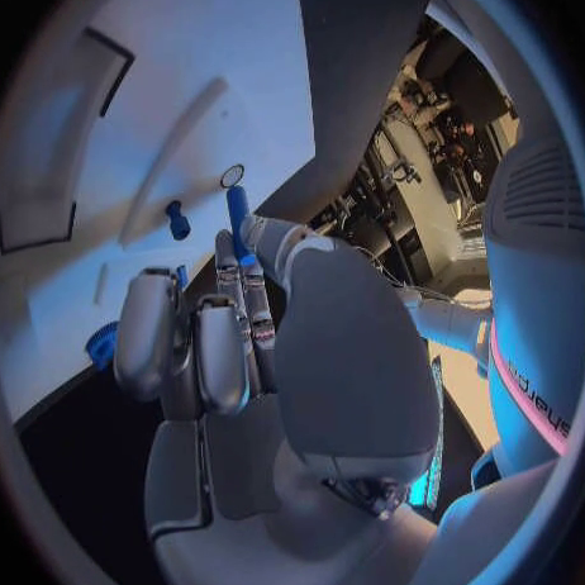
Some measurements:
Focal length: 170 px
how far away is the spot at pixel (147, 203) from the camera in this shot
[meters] 0.076 m
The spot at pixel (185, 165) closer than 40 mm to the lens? no
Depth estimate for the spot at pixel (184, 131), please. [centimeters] 6.1 cm
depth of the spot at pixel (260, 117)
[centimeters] 9.2 cm
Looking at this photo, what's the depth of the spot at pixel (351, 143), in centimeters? 23.3 cm
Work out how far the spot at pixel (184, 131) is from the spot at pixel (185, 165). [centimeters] 2.0 cm
